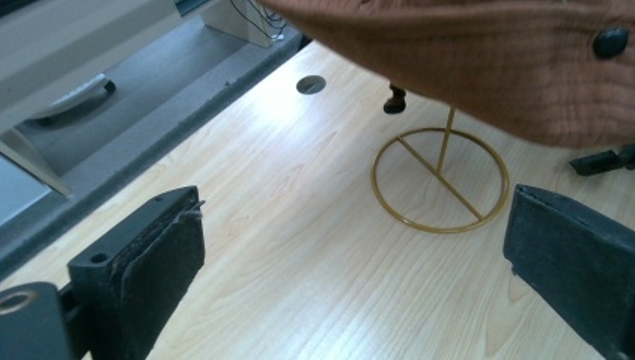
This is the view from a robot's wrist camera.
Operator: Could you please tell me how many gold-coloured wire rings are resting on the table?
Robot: Just one.
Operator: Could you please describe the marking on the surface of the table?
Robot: The table has a pale wood-grain pattern.
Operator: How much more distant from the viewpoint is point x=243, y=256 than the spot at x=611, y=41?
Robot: 23.4 centimeters
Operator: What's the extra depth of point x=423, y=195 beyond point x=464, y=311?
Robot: 8.1 centimeters
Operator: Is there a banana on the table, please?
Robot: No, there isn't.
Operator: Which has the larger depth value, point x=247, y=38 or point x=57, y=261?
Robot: point x=247, y=38
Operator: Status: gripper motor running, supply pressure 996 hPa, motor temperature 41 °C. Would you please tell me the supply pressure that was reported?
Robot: The reported supply pressure is 996 hPa.
